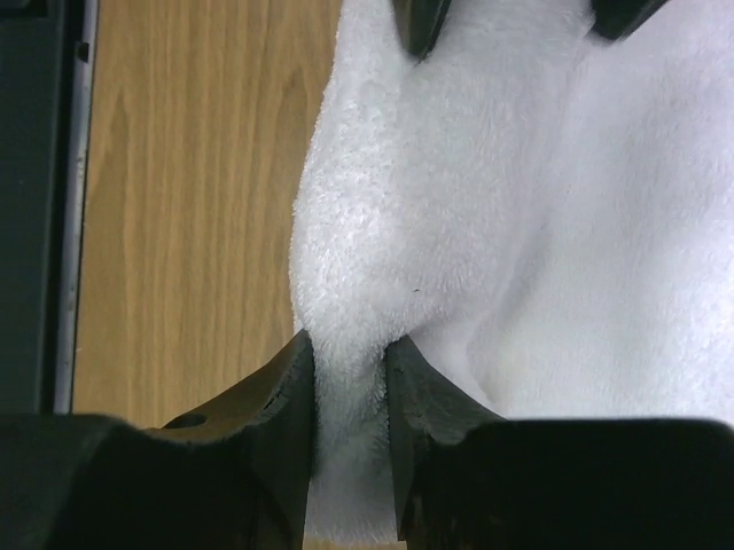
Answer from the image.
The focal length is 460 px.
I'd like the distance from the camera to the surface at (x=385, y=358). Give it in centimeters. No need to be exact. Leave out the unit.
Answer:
12
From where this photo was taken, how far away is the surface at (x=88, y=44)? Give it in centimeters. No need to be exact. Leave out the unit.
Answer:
23
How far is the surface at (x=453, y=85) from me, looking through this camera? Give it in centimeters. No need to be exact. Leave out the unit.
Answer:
12
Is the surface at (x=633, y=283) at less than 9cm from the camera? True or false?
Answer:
False.
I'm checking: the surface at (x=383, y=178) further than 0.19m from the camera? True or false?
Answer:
False.
